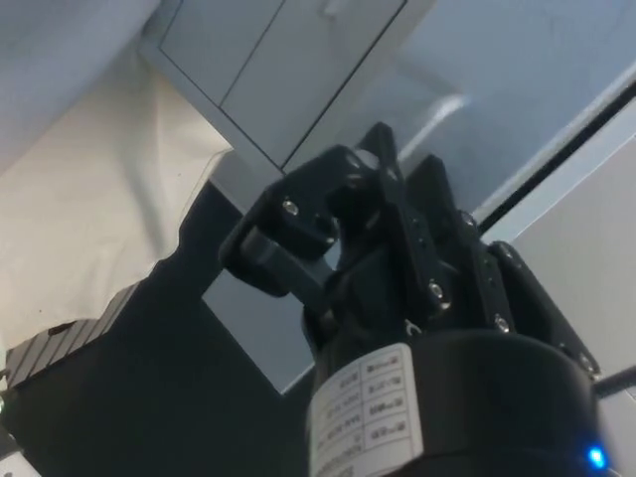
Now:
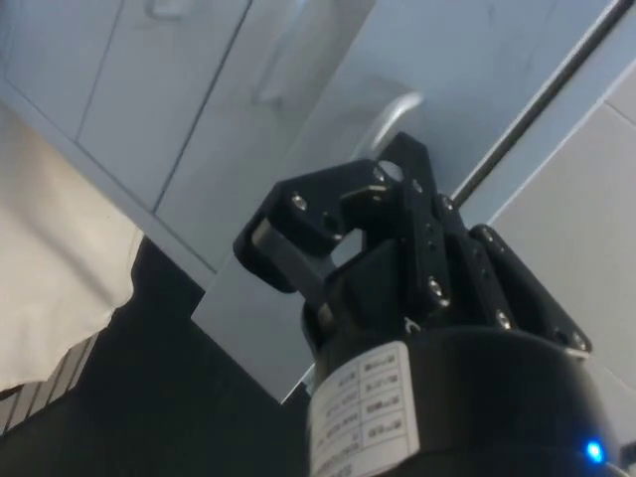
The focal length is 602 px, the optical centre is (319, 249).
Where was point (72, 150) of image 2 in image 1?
[215, 111]
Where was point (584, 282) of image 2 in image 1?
[572, 271]
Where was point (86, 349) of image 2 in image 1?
[125, 297]
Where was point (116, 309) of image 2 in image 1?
[159, 262]
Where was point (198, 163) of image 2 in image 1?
[330, 129]
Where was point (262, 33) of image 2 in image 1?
[406, 33]
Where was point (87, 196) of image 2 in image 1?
[175, 153]
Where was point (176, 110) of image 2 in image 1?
[319, 86]
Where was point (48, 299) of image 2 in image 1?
[118, 243]
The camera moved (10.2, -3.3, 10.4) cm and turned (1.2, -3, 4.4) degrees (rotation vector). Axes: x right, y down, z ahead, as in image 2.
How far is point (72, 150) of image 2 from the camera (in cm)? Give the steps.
In image 1: (215, 111)
Lens distortion: small
With the camera's turn undone = (215, 111) rotated by (-1.2, 3, -4.4) degrees = (238, 132)
Parallax in x = 238 - 72 = 166 px
Pixels from centre = 238 - 319 = -81 px
Depth = (focal length * move right - pixels from centre * move ahead) / parallax = (602 * 10.2 - (-81) * 10.4) / 166 = (6140.4 - (-842.4)) / 166 = 6982.8 / 166 = 42.1 cm
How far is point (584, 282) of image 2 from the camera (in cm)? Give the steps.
In image 1: (572, 271)
Lens distortion: small
With the camera's turn undone = (572, 271) rotated by (-1.2, 3, -4.4) degrees = (612, 263)
Parallax in x = 612 - 584 = 28 px
Pixels from centre = 612 - 319 = 293 px
Depth = (focal length * move right - pixels from centre * move ahead) / parallax = (602 * 10.2 - 293 * 10.4) / 28 = (6140.4 - 3047.2) / 28 = 3093.2 / 28 = 110.5 cm
